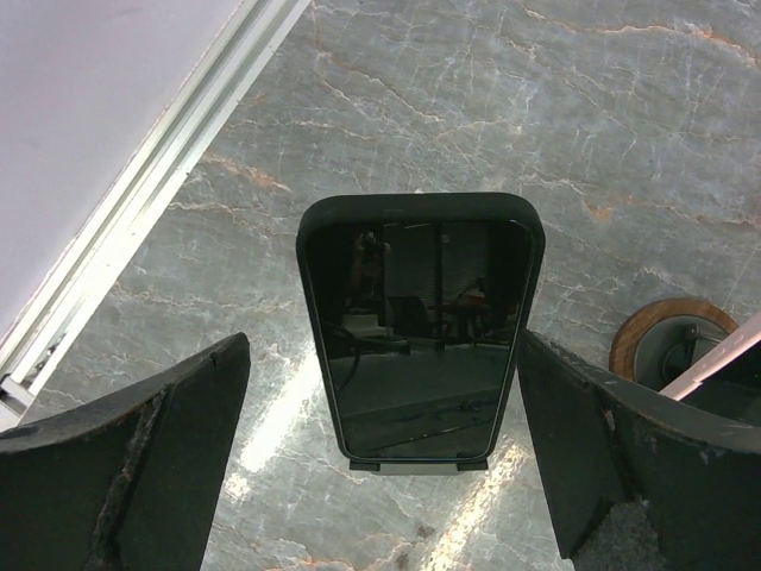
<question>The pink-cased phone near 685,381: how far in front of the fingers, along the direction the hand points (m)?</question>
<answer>The pink-cased phone near 685,381: 0.034 metres.</answer>
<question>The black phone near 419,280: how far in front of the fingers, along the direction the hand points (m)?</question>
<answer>The black phone near 419,280: 0.015 metres.</answer>
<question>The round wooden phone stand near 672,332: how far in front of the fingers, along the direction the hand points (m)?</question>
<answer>The round wooden phone stand near 672,332: 0.091 metres.</answer>
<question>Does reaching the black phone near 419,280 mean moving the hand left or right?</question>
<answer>It's right for the black phone near 419,280.</answer>
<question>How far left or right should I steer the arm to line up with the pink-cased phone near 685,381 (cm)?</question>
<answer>For the pink-cased phone near 685,381: 15.7 centimetres to the right.</answer>
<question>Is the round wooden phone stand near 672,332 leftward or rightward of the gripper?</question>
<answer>Right!</answer>
